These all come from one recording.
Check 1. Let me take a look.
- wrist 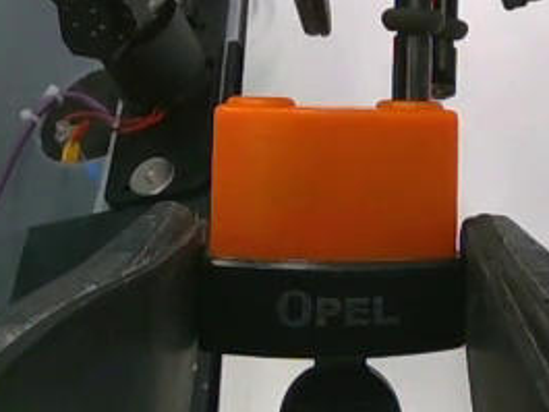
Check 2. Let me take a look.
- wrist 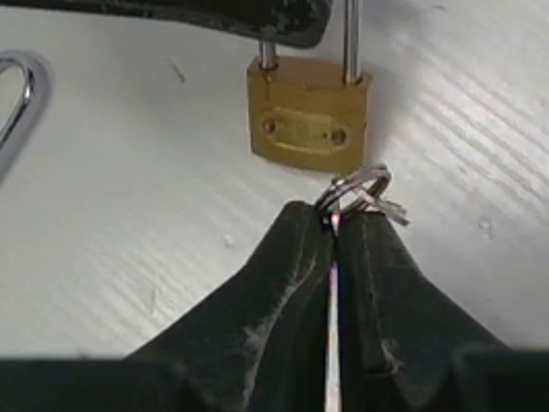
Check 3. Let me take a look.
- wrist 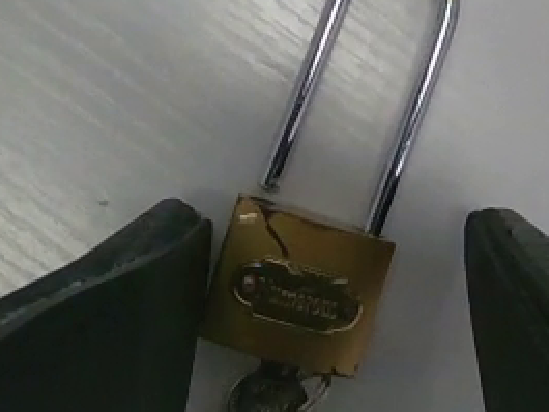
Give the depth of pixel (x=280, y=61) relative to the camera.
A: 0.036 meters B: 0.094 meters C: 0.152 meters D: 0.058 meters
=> C
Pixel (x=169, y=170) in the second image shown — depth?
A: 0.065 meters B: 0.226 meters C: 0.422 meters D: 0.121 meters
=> B
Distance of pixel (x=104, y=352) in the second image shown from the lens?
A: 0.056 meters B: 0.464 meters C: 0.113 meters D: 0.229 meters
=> D
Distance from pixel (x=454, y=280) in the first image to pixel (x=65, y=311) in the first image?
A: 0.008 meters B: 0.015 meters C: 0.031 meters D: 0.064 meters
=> D
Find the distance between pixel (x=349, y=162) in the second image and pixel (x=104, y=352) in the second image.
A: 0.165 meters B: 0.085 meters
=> B
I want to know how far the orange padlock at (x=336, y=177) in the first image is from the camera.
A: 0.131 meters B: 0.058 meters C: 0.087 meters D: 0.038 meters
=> A
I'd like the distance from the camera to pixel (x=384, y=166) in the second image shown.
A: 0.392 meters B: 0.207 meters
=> B
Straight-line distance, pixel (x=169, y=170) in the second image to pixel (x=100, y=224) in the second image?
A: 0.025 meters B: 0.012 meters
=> A
